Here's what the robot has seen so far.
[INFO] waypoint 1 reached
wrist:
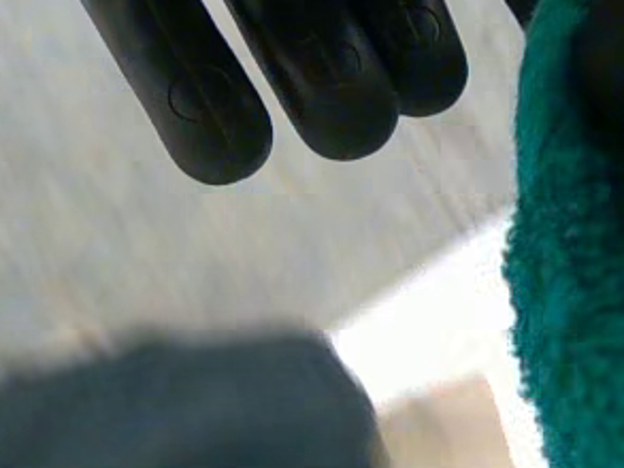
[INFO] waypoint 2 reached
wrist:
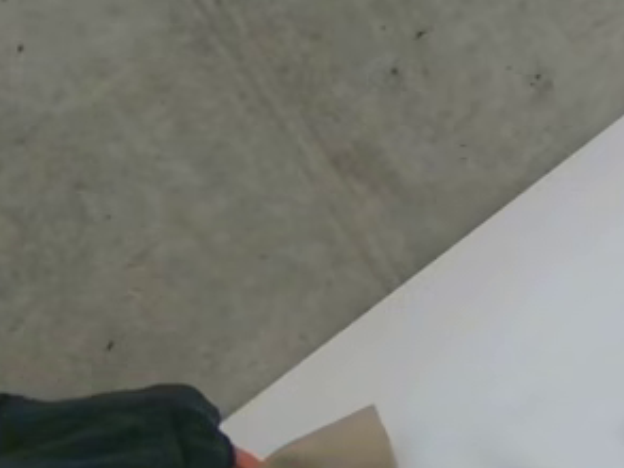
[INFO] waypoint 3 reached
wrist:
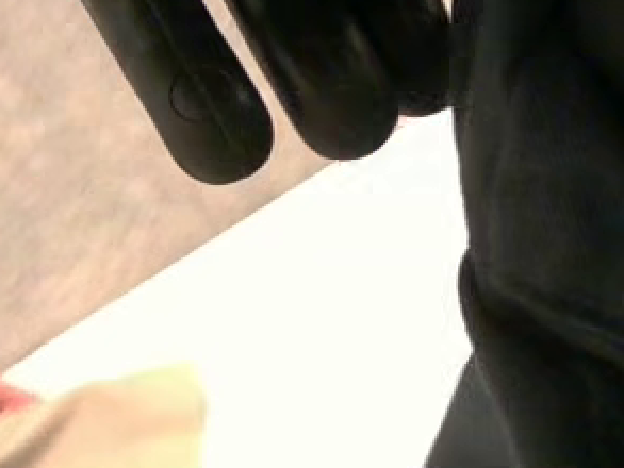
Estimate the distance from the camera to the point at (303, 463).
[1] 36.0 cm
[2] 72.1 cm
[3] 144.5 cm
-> [1]
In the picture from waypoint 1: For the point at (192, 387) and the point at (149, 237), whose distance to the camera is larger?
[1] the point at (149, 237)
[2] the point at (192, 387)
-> [1]
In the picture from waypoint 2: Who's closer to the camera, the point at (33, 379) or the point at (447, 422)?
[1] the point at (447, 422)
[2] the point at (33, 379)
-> [1]
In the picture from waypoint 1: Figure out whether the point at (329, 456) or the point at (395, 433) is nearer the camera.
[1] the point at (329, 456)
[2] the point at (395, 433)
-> [1]
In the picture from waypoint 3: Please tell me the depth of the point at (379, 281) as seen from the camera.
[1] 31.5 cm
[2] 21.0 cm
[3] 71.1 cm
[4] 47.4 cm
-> [4]
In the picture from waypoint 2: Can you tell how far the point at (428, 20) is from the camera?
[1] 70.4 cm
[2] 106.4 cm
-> [1]
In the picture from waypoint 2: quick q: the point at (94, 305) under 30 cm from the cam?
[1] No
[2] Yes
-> [1]
